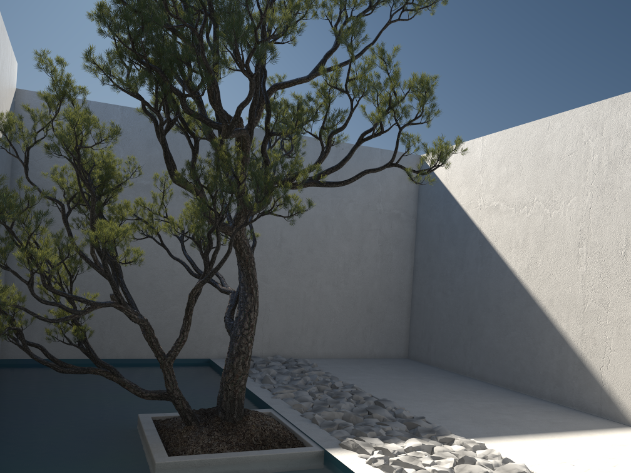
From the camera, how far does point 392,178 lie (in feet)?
24.3

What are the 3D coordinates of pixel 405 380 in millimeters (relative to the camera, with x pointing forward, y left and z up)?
(5782, -953, -1523)

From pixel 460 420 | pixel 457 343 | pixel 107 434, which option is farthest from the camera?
pixel 457 343

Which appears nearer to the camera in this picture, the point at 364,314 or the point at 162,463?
the point at 162,463

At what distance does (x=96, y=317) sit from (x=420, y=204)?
4276 millimetres

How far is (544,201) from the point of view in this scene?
547 centimetres

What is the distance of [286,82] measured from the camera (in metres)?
3.31

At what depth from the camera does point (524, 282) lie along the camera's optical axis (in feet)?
18.4

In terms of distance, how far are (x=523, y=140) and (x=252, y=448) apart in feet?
14.0

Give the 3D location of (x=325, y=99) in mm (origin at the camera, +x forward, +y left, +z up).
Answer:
(2866, -52, 691)

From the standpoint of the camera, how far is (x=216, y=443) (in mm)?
3227

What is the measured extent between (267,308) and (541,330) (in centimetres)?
308

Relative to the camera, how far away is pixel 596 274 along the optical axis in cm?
483

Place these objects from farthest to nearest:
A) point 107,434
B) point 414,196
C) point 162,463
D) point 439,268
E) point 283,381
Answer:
1. point 414,196
2. point 439,268
3. point 283,381
4. point 107,434
5. point 162,463

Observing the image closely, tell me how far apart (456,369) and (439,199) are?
2135mm

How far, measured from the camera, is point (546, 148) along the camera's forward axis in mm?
5524

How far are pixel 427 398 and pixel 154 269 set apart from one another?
129 inches

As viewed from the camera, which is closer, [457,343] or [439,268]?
[457,343]

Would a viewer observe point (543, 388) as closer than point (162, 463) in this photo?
No

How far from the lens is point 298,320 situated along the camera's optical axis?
6817 mm

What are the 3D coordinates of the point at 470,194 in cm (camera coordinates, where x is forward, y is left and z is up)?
(653, -181, 48)

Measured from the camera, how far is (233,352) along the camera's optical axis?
11.2ft

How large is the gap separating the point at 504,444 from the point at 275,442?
1.55m
